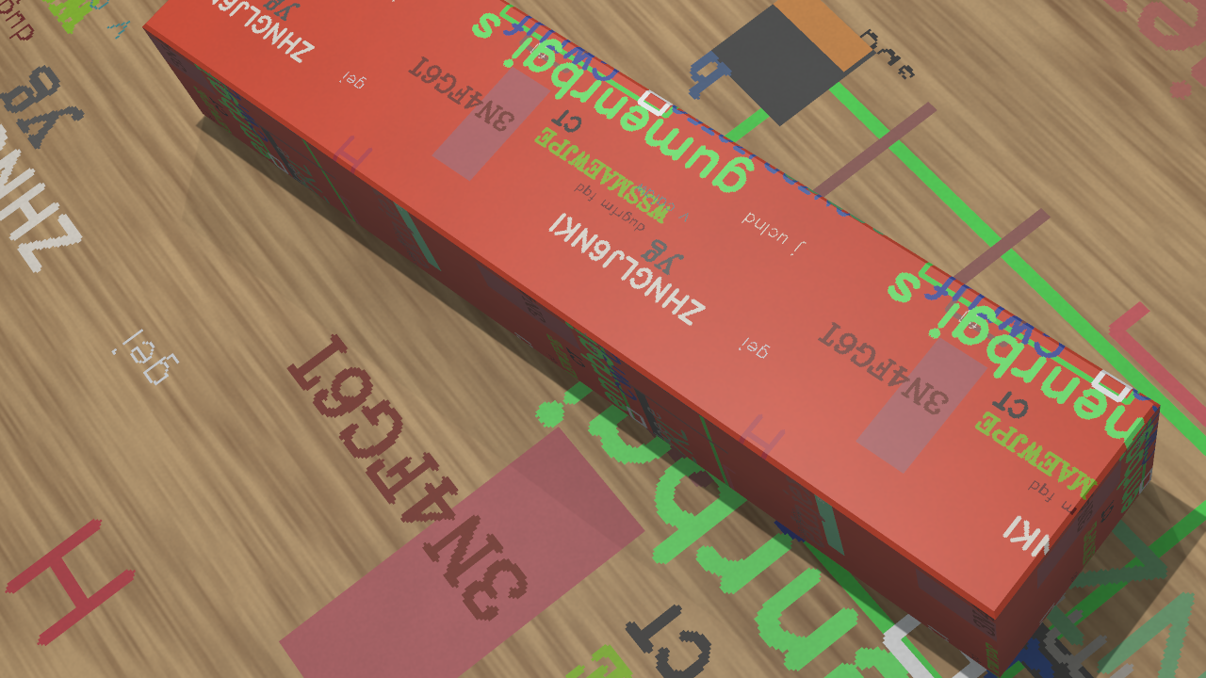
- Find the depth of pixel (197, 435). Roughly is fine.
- 40cm
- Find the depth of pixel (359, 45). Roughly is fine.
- 39cm
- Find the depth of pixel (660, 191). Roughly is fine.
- 36cm
